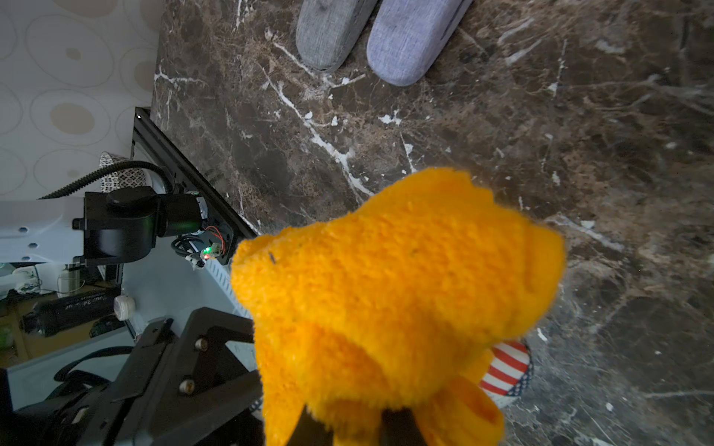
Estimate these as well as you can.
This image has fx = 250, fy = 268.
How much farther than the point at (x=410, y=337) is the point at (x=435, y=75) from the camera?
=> 0.155 m
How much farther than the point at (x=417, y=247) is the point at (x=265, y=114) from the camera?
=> 0.270 m
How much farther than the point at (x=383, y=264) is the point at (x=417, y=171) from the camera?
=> 0.170 m
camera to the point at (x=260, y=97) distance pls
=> 0.335 m
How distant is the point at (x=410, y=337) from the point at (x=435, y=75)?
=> 0.221 m
